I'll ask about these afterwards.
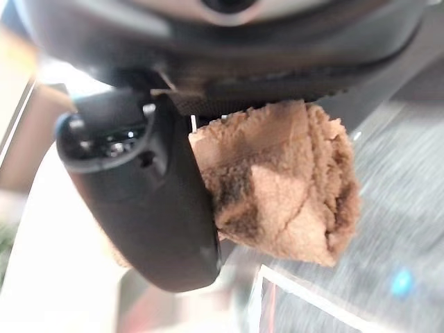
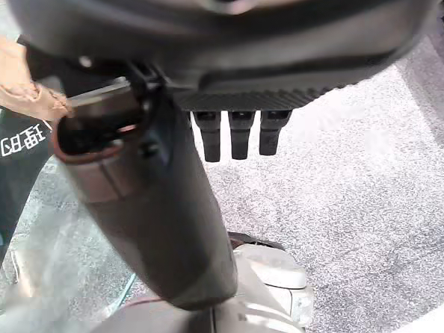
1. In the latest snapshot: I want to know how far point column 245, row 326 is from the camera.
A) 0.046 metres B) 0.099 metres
B) 0.099 metres
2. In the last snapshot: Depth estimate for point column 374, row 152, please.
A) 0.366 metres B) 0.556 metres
B) 0.556 metres
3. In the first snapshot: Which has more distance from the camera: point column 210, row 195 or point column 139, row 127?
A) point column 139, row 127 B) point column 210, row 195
B) point column 210, row 195
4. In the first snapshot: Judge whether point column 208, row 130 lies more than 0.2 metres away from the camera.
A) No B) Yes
A) No
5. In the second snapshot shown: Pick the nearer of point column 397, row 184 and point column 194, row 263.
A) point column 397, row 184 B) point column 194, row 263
B) point column 194, row 263
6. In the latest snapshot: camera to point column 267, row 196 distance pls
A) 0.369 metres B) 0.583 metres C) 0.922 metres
B) 0.583 metres
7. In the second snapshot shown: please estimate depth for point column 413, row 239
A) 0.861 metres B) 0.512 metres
B) 0.512 metres
